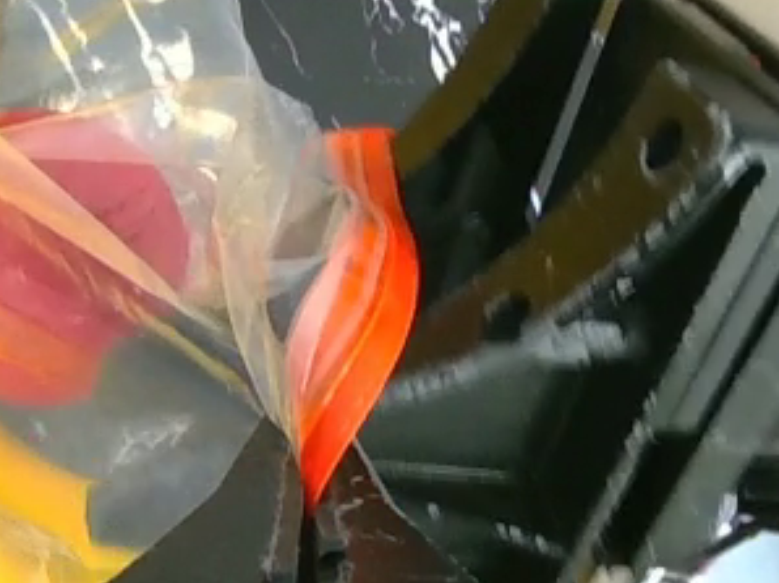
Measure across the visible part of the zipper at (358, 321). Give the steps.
Actual size ~ 1.4 cm
Opposite edges: (300, 310), (407, 331)
Apparent size = sqrt((407 - 300)**2 + (331 - 310)**2) = 109 px
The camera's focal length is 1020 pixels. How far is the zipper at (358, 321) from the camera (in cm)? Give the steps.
Depth = focal length * actual size / apparent size = 1020 * 1.4 / 109 = 13.1 cm
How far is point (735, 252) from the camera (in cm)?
13.8
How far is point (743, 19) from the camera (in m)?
0.163
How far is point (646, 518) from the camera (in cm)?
17.0
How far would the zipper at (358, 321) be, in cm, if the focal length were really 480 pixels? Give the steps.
Depth = focal length * actual size / apparent size = 480 * 1.4 / 109 = 6.2 cm
